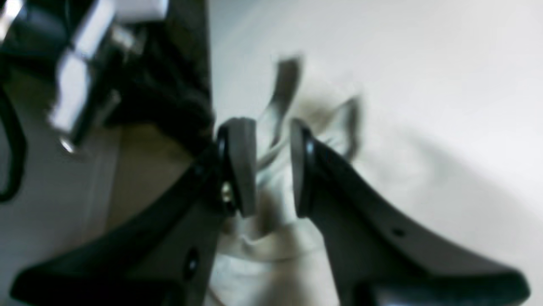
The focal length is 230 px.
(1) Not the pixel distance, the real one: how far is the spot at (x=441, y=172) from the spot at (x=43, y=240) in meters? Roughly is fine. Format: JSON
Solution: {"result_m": 1.53}
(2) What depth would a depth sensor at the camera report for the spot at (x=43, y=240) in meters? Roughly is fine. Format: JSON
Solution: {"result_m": 1.06}
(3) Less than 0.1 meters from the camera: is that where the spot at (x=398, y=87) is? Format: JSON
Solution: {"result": false}
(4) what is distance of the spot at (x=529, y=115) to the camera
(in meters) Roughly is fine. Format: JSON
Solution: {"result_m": 0.15}
